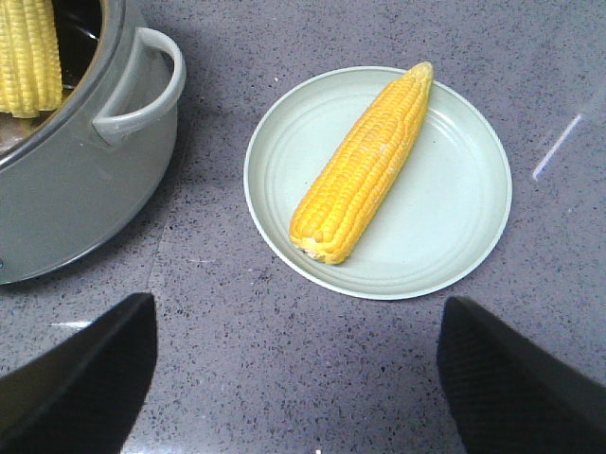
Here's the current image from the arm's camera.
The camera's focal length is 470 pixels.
<question>With axes x forward, y left, z up, give the vector in metres that goes from the camera to the corn cob.</question>
<answer>(0.307, -0.019, -0.004)</answer>
